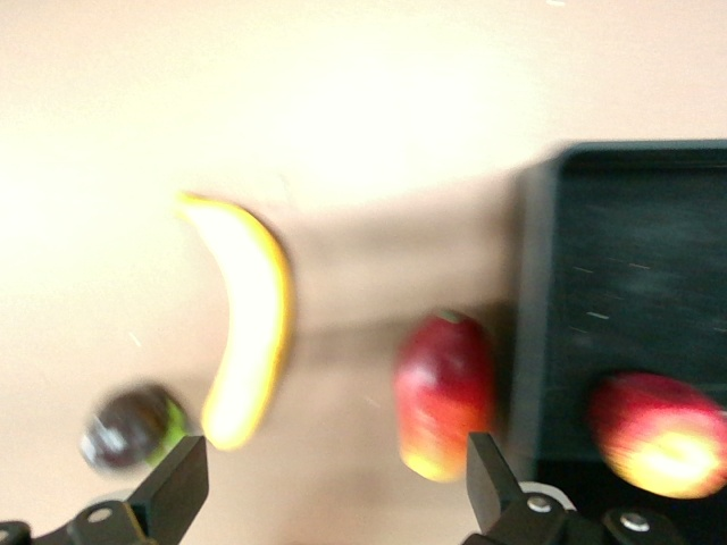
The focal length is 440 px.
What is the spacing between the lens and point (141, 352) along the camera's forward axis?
34.7 cm

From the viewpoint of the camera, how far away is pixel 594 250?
29.7 centimetres

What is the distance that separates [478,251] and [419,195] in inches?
2.22

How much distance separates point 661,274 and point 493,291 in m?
0.112

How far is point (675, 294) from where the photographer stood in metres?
0.299

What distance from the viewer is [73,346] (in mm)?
351

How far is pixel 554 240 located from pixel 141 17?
1.021 feet

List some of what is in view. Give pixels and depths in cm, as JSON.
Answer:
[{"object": "small dark fruit", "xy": [131, 429], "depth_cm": 31.1}, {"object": "mango-like fruit", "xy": [445, 392], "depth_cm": 27.4}]

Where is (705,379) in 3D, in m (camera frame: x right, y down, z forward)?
(0.243, 0.073, 0.312)

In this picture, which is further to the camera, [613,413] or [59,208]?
[59,208]

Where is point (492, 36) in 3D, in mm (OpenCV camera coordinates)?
(78, -150, 272)

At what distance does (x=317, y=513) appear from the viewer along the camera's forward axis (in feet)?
1.215

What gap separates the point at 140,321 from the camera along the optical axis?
0.341m

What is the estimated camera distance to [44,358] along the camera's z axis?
0.356m

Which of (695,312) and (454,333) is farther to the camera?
(695,312)

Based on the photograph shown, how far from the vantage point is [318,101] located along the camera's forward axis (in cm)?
29.0

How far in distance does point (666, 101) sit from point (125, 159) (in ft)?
1.184

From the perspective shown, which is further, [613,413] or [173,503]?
[613,413]
